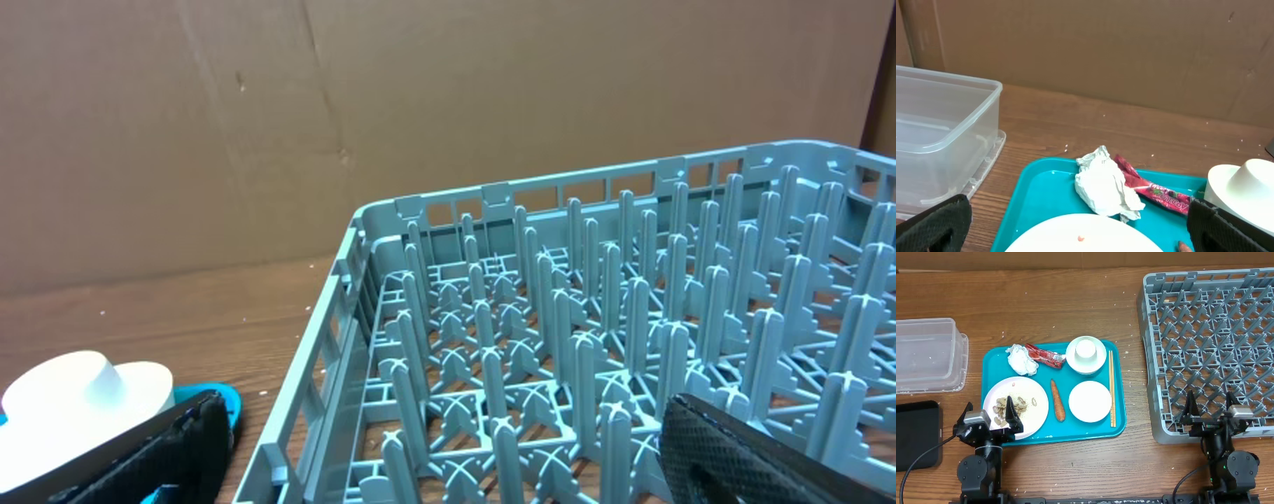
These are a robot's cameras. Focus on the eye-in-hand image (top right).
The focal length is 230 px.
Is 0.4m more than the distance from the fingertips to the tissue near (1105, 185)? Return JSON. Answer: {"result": true}
